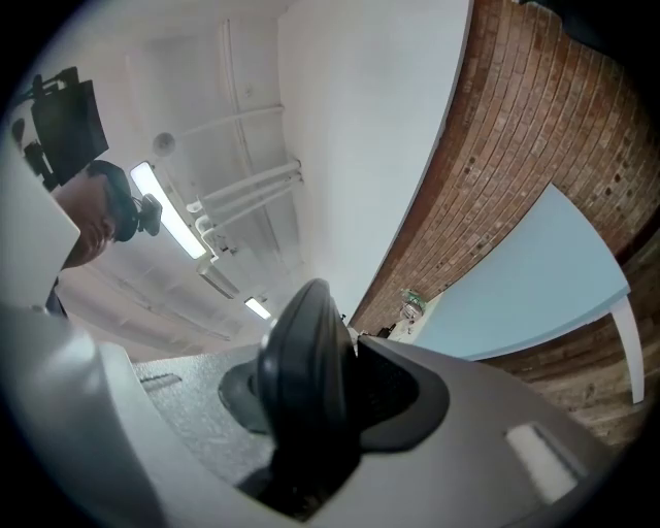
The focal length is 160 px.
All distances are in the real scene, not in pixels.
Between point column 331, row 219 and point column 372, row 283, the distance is 1.02 m.
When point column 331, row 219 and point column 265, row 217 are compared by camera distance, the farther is point column 265, row 217.
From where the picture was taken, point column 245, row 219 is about 1.95 m away.
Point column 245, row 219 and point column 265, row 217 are 0.29 m apart.
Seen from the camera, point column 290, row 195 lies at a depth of 2.16 m.
